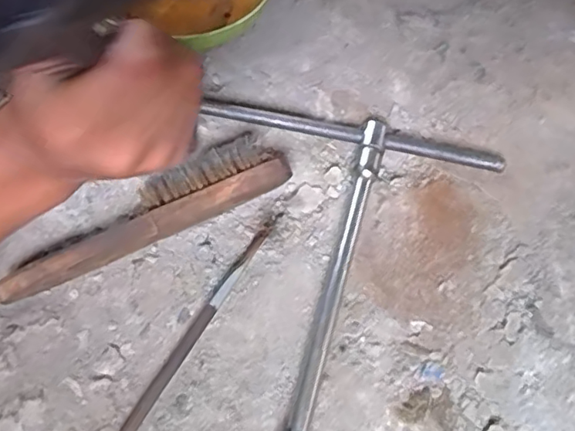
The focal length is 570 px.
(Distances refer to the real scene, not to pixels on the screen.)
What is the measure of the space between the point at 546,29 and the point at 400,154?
0.706 ft

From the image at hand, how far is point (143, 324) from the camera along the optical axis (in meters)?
0.444

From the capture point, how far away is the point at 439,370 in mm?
434

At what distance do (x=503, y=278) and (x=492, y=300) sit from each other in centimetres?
2.2

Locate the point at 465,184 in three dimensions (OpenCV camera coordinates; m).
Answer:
(0.157, -0.028, 0.498)

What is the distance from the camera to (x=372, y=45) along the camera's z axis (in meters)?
0.564

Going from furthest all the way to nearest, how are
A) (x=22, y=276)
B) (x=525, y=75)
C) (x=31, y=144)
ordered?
(x=525, y=75) > (x=22, y=276) > (x=31, y=144)

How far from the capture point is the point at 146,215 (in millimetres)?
449

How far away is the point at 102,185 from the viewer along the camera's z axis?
48.9cm

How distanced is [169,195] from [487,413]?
288 millimetres

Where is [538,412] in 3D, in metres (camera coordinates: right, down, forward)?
(0.182, 0.141, 0.423)

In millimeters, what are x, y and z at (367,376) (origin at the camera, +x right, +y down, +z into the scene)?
(60, 119, 438)

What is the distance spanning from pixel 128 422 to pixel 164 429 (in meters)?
0.025

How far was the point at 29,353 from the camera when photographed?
1.400ft

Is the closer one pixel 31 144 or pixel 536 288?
pixel 31 144

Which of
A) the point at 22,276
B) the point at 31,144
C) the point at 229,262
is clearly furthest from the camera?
the point at 229,262

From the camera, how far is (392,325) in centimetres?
45.0

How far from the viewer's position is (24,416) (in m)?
0.408

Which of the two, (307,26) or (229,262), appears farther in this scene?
(307,26)

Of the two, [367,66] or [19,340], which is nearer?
[19,340]

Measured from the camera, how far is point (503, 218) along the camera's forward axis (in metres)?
0.483

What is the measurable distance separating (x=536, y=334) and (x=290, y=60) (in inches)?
13.05

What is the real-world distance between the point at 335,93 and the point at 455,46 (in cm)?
13.2
